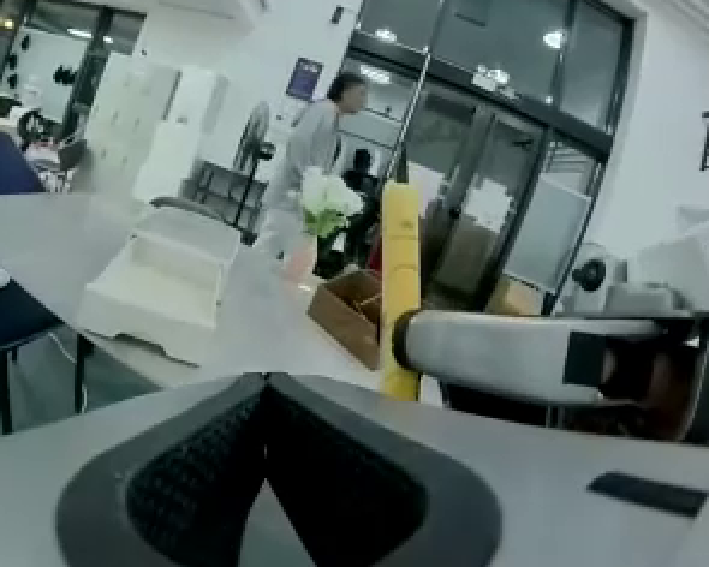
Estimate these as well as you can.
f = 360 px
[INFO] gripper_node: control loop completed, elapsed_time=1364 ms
What's the z-distance of the spot at pixel (361, 383) from the camera in m? Round it. -> Close to 0.6 m.
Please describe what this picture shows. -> The picture shows an indoor workspace seen past dark gripper fingers, with containers and flowers on a table, a robot arm at the right, and a person standing near glass doors in the background.
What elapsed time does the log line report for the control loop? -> The log line reports an elapsed time of 1364 ms.
How far from the camera would you say the spot at pixel (130, 193) is in m? Round it. -> I'd estimate 3.2 m.
Which has more distance from the camera: the spot at pixel (169, 20) or the open shallow white box @ (164, 284)? -> The spot at pixel (169, 20) is the farther one.
In this picture, how far from the camera is the spot at pixel (255, 92) in m? Round it. -> That's 3.4 m.
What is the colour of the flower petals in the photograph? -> White
